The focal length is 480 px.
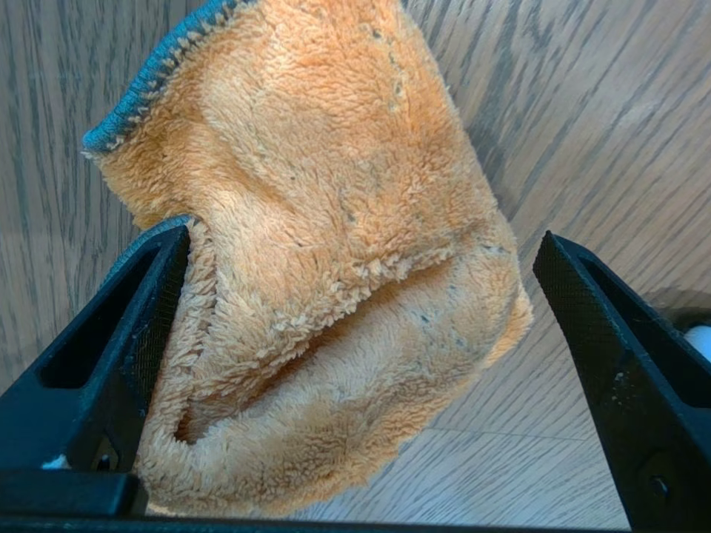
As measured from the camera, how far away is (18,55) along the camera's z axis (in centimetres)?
10.7

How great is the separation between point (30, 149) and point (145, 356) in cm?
7.8

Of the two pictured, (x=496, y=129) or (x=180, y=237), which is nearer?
(x=180, y=237)

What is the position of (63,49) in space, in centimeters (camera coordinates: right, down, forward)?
(-6.9, -5.1, 10.7)

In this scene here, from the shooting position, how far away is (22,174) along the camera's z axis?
0.127 metres

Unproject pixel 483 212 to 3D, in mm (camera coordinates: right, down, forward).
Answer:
(31, -13, 118)

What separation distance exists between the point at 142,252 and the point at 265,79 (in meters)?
0.043

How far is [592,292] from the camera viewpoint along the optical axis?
100 millimetres

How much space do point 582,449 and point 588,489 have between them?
5.9 centimetres

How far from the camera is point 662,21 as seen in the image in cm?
11.9

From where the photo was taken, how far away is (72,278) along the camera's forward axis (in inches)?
6.04

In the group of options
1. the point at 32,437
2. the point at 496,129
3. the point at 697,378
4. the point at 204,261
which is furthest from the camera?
the point at 496,129

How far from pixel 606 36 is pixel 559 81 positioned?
1.4 cm

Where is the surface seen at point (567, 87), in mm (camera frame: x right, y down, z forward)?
(55, -47, 127)

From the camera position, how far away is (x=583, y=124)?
13.4 cm

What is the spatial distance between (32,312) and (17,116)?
7.7 centimetres

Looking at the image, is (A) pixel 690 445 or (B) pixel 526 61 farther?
(B) pixel 526 61

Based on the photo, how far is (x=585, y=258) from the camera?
0.110 metres

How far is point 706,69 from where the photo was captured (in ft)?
0.420

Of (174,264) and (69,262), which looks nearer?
(174,264)

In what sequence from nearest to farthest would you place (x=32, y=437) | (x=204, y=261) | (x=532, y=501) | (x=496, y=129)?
1. (x=32, y=437)
2. (x=204, y=261)
3. (x=496, y=129)
4. (x=532, y=501)

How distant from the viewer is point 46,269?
0.150 m
